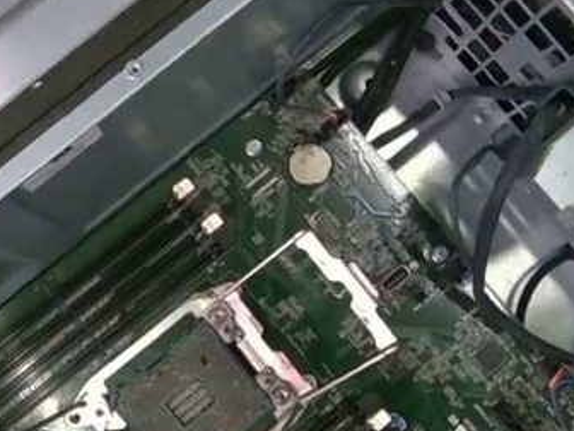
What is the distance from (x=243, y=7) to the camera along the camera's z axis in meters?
0.184

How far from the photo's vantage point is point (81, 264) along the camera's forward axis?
311 millimetres

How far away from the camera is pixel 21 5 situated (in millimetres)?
351

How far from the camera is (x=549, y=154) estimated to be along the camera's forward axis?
0.256 metres

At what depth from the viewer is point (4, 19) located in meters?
0.349

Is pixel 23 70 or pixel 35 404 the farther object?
pixel 23 70

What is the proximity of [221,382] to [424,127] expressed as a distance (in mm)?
162

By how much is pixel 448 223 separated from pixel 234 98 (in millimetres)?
123

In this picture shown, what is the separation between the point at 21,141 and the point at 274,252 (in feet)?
0.555

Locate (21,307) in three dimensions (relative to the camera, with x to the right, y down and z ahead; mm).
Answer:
(-124, 43, 303)

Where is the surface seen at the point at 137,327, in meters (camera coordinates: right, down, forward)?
(-0.070, 0.052, 0.309)

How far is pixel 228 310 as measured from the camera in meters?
0.311

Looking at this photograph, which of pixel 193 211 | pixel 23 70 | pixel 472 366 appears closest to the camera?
pixel 193 211

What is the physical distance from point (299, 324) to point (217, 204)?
6.8cm

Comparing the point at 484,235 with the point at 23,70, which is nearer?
the point at 484,235

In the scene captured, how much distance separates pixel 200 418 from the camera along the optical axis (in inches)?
11.95

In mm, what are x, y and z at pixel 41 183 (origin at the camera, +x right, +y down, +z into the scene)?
(-80, -10, 215)

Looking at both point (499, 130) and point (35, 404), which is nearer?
point (35, 404)

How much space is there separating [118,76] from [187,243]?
0.489ft

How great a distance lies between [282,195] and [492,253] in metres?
0.109

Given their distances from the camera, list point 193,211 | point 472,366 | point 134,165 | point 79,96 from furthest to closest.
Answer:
point 472,366 → point 193,211 → point 134,165 → point 79,96

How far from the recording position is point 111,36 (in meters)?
0.175

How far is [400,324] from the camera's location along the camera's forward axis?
325 mm
